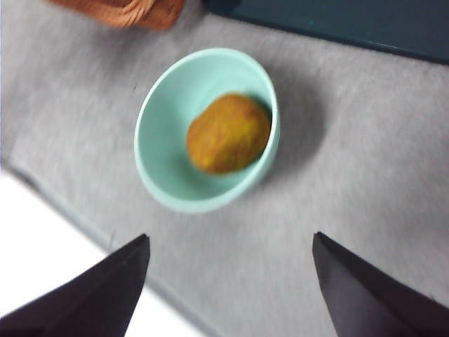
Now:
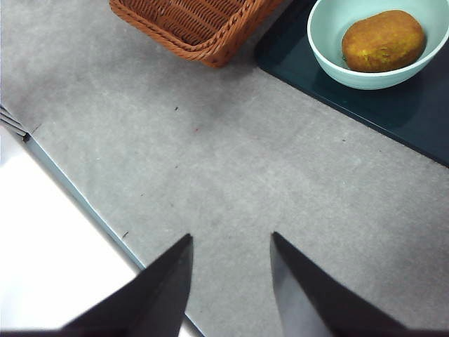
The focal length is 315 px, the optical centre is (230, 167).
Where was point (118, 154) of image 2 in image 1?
[90, 153]
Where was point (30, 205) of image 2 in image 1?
[22, 227]
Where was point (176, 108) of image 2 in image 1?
[135, 87]
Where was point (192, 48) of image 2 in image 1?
[124, 9]
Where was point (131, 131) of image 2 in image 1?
[97, 125]
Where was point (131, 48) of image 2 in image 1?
[80, 36]
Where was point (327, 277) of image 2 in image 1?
on the gripper
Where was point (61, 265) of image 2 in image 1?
[61, 282]
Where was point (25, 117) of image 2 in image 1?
[2, 140]
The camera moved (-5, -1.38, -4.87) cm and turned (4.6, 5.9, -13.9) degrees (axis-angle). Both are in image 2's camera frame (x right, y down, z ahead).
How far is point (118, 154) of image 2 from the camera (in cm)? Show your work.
In image 1: (90, 153)
Lens distortion: small
Corrected for the turn = (90, 153) rotated by (-4.6, -5.9, 13.9) degrees = (55, 139)
Parallax in x = 55 - 118 = -63 px
Pixels from centre = 55 - 230 = -175 px
Depth = (focal length * move right - pixels from centre * move ahead) / parallax = (315 * (-5) - (-175) * (-4.87)) / (-63) = (-1575 - 852.25) / (-63) = -2427.25 / (-63) = 38.5 cm
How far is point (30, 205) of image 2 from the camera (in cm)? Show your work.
In image 1: (22, 227)
Lens distortion: small
Corrected for the turn = (22, 227) rotated by (-4.6, -5.9, 13.9) degrees = (-44, 198)
Parallax in x = -44 - 30 = -74 px
Pixels from centre = -44 - 230 = -274 px
Depth = (focal length * move right - pixels from centre * move ahead) / parallax = (315 * (-5) - (-274) * (-4.87)) / (-74) = (-1575 - 1334.38) / (-74) = -2909.38 / (-74) = 39.3 cm
